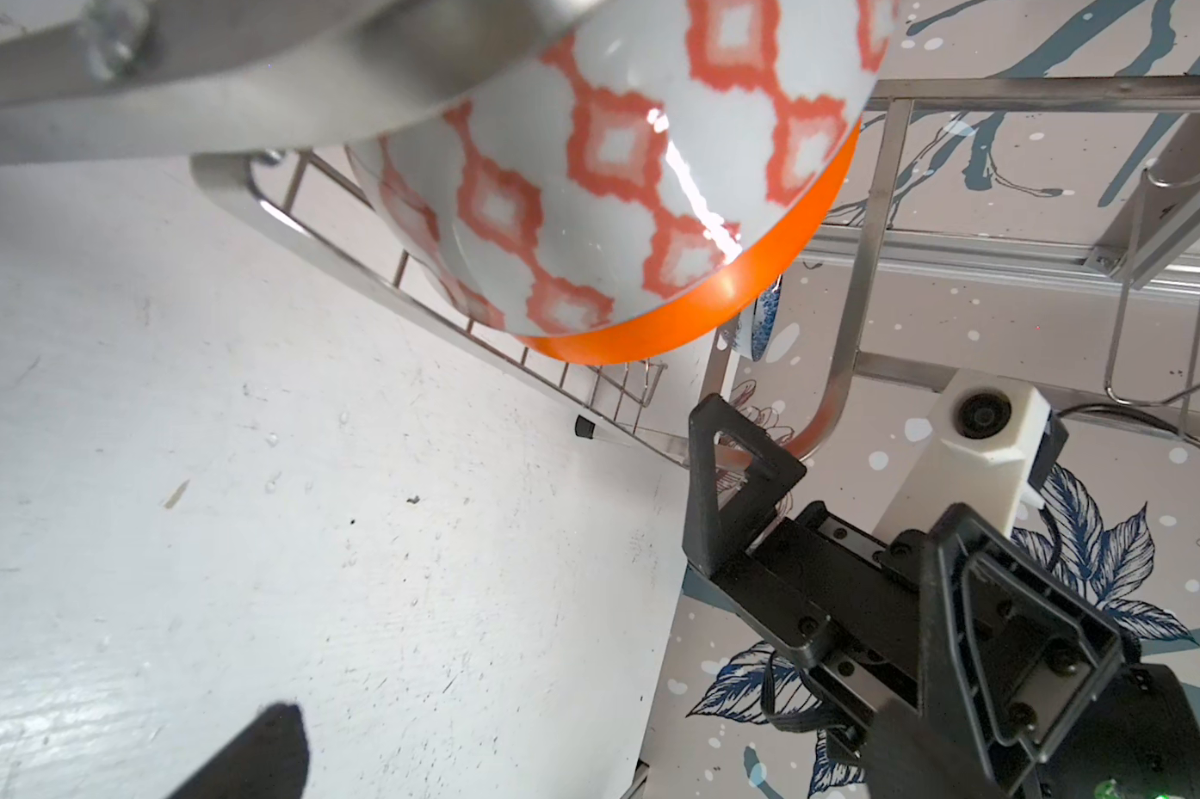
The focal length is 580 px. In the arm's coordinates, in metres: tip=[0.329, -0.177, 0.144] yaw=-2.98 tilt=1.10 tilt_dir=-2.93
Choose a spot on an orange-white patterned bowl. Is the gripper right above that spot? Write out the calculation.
Orange-white patterned bowl: pixel (616, 191)
Going straight down, the gripper lands at: (111, 510)
Error right in the picture ~ 0.027 m
Error up in the picture ~ 0.076 m
Picture right, in the arm's axes = (cos(yaw), sin(yaw)) = (cos(-2.98), sin(-2.98)) = (-0.987, -0.161)
Picture up, in the arm's axes = (-sin(yaw), cos(yaw)) = (0.161, -0.987)
Move = error right * picture right + error up * picture up = 0.027 * (-0.987, -0.161) + 0.076 * (0.161, -0.987) = (-0.014, -0.079) m
Target = tip + move = (0.329, -0.177) + (-0.014, -0.079) = (0.315, -0.256) m
Length of the move = sqrt((-0.014)**2 + (-0.079)**2) = 0.080 m
Lined up (within 0.02 m)? 0.080 >= 0.02, so no
